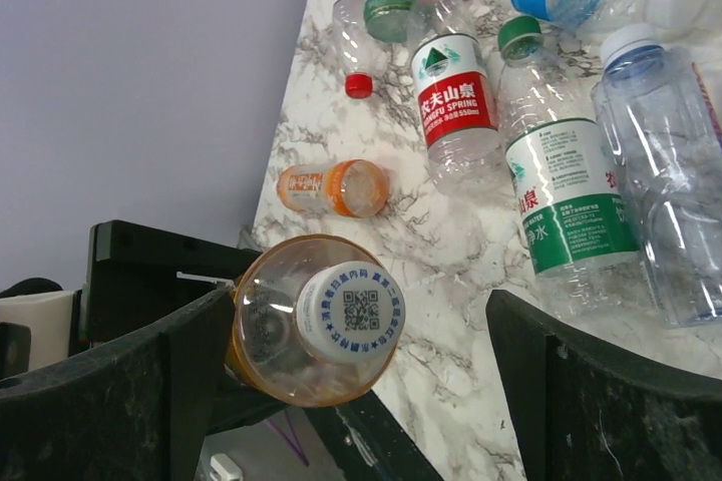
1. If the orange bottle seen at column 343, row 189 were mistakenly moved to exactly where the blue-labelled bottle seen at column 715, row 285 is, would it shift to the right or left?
right
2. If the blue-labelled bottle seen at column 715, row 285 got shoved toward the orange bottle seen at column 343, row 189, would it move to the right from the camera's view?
no
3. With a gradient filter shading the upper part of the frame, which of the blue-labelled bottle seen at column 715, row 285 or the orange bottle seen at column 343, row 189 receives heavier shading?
the orange bottle
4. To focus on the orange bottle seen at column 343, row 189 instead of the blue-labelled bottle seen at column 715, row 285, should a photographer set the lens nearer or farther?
farther
